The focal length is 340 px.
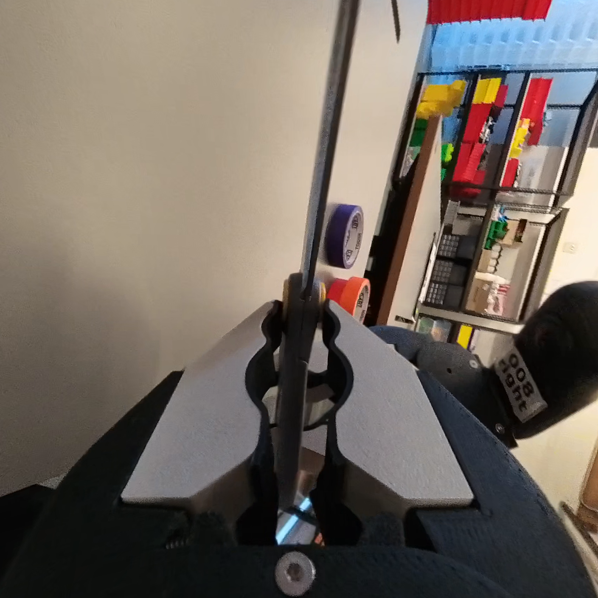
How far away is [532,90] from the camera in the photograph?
12.641 feet

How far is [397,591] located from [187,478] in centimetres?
4.2

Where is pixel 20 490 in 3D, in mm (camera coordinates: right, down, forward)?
(-151, 106, 175)

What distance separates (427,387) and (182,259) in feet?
0.68

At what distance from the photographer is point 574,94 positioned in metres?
4.09

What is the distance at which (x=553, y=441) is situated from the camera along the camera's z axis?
12.590 ft

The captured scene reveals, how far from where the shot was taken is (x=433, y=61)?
15.485 feet

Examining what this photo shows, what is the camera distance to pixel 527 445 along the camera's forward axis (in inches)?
154.27

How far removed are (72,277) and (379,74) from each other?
1.828 feet

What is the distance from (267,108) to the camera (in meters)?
0.31

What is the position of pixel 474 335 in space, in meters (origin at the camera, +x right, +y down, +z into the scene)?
(2.187, 0.508, 4.210)

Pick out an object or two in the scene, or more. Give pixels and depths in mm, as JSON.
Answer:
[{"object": "purple tape roll", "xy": [345, 237], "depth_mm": 494}, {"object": "table", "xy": [74, 149], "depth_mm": 174}, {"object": "orange tape roll", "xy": [351, 296], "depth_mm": 535}, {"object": "scissors", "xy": [334, 105], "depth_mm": 106}]

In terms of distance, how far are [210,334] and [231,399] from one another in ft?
0.72

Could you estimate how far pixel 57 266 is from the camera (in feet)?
0.57

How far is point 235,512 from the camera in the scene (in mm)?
70
